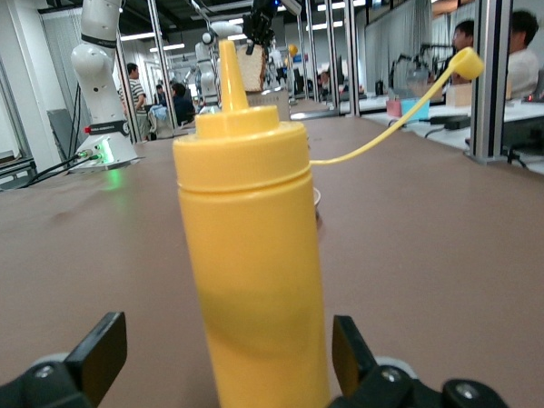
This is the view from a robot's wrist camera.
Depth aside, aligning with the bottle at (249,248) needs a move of 0.8 cm right and 4.1 cm up.
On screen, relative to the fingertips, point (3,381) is lower.
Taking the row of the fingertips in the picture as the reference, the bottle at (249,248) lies above it.
